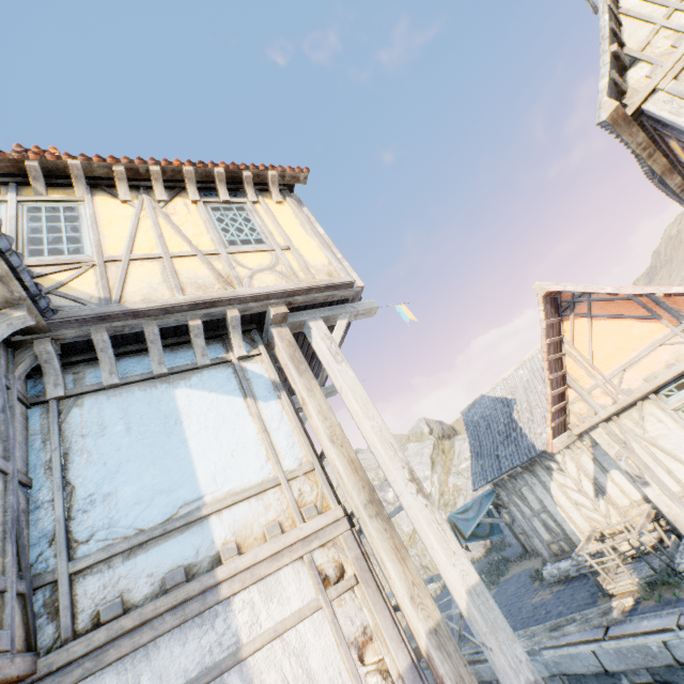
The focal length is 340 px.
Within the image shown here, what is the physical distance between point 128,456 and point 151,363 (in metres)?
1.22

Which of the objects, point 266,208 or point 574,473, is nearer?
point 266,208

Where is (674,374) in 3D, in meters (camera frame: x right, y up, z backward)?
(6.76, -0.66, -6.95)

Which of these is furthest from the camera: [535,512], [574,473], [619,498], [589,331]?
[535,512]

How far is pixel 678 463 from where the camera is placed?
7207 mm

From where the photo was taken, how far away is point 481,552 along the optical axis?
70.4 ft

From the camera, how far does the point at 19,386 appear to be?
11.6ft

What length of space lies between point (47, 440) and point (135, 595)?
179cm

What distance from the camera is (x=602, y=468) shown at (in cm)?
1024

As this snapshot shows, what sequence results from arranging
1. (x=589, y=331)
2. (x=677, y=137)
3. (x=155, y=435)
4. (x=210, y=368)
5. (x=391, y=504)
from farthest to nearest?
(x=391, y=504)
(x=589, y=331)
(x=677, y=137)
(x=210, y=368)
(x=155, y=435)

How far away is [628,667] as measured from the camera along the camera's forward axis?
645cm

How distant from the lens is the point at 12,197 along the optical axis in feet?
15.5

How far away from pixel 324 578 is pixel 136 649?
1.60m

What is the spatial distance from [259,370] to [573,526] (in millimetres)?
12001

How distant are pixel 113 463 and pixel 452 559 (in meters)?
3.69

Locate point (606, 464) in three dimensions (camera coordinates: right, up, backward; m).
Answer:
(7.87, -3.64, -10.18)

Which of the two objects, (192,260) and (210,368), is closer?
(210,368)

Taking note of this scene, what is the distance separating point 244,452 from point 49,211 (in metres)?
4.40

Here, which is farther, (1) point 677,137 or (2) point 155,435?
(1) point 677,137

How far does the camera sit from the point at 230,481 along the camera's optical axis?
372 centimetres

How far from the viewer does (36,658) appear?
2.51 meters

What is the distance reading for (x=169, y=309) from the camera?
4.30 meters

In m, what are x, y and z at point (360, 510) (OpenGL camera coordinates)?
(0.20, -1.84, -3.74)
